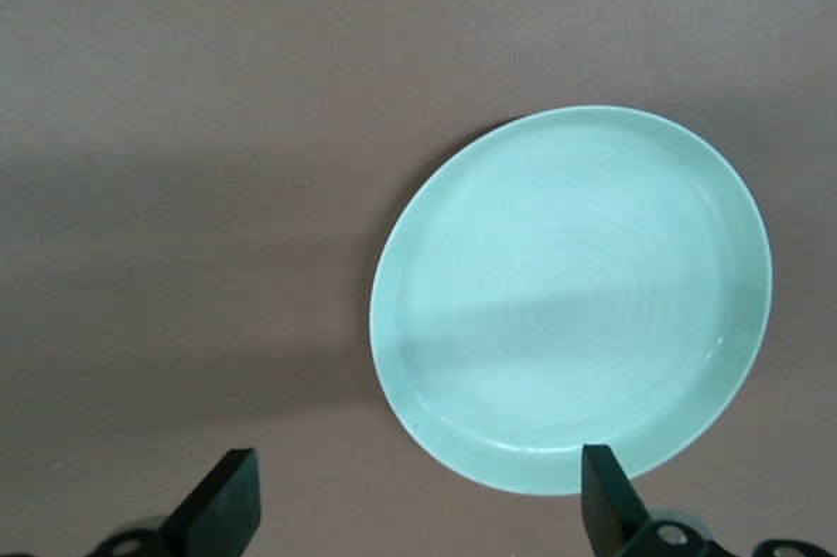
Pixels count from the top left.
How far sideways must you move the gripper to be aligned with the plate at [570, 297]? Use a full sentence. Seen from the wrist camera, the plate at [570, 297] is offset from the fingertips by 2.5 inches right.
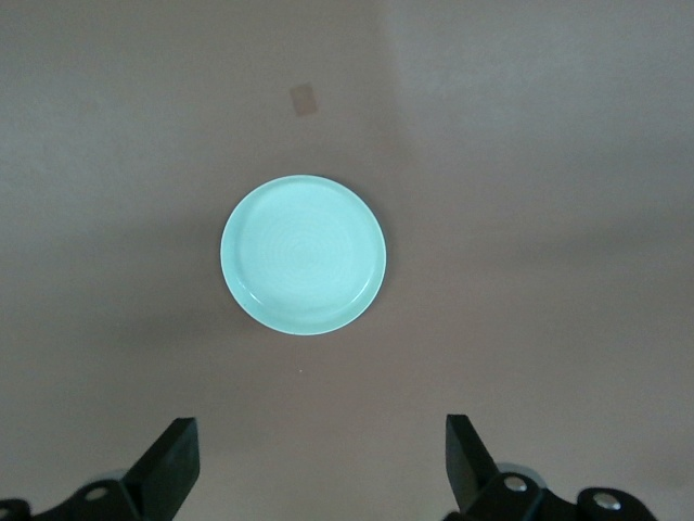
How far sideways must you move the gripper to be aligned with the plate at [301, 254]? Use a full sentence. Seen from the wrist camera, the plate at [301, 254] is offset from the fingertips by 1.8 inches left.
